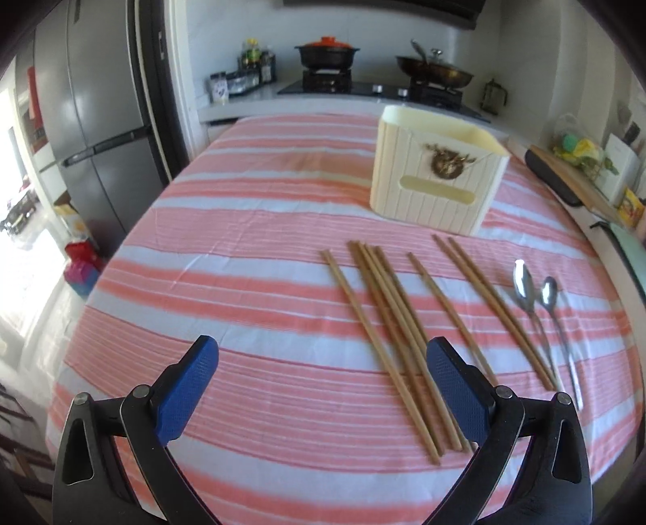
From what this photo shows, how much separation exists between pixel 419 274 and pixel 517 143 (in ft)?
2.311

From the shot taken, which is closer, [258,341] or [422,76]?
[258,341]

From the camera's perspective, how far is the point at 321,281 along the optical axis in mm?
244

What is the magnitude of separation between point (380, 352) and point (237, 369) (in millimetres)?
119

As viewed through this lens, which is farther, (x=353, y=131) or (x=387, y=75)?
(x=387, y=75)

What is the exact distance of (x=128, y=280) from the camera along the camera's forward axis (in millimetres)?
240

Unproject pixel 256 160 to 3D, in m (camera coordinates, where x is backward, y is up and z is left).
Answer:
(-0.421, 0.198, 0.120)

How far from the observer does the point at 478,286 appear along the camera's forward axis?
0.237 metres

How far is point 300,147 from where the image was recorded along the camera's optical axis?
45.9 cm

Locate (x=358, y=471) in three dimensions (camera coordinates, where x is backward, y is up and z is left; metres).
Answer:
(-0.131, -0.144, -0.026)

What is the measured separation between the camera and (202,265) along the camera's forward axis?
10.14 inches

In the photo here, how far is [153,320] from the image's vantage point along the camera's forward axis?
209mm

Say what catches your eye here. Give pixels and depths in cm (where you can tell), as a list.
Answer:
- pink striped tablecloth (249, 250): 27.2 cm
- cream utensil box (437, 178): 24.8 cm
- fridge (92, 132)

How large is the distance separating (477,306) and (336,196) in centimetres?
23.1

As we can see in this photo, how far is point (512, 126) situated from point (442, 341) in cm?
121.2

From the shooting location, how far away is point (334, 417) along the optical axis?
0.161 meters

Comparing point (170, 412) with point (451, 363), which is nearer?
point (170, 412)

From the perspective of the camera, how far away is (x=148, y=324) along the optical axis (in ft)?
0.672
